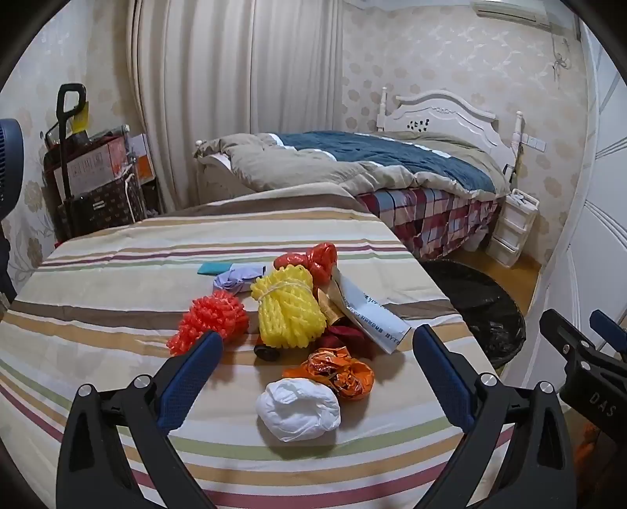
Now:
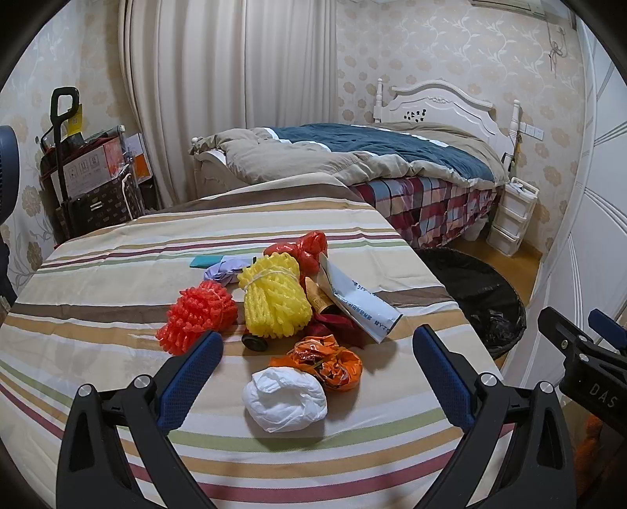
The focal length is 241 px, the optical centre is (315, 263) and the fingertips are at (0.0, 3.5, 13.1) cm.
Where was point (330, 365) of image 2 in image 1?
[344, 376]
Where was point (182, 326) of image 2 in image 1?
[195, 336]
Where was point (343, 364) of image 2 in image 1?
[356, 375]
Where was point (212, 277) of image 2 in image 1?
[221, 286]
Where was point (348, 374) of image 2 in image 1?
[361, 384]
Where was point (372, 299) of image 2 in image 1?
[383, 312]
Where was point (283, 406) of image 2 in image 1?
[299, 416]
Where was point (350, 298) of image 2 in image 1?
[362, 311]
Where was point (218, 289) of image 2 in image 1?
[231, 298]
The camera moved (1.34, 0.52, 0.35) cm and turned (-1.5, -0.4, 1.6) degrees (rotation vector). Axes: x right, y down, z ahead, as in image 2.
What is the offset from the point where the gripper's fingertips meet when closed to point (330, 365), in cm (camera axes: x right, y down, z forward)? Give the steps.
In image 1: (344, 376)
Lens distortion: too large to triangulate
Depth ≈ 15.2 cm
Right of the camera ≈ 1.0 cm
Down from the camera ≈ 6.9 cm
From the fingertips = (right, down, depth) - fingertips = (1.0, 6.9, 15.2) - (0.0, 3.5, 13.1) = (1.0, 3.4, 2.1) cm
Between the fingers? no
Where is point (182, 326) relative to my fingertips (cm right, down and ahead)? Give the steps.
In image 1: (195, 336)
Lens distortion: too large to triangulate
Depth ≈ 16.1 cm
Right of the camera ≈ -10.2 cm
Down from the camera ≈ 4.9 cm
From the fingertips = (right, down, depth) - fingertips = (-10.2, 4.9, 16.1) - (0.0, 3.5, 13.1) = (-10.2, 1.4, 3.0) cm
Between the fingers? no
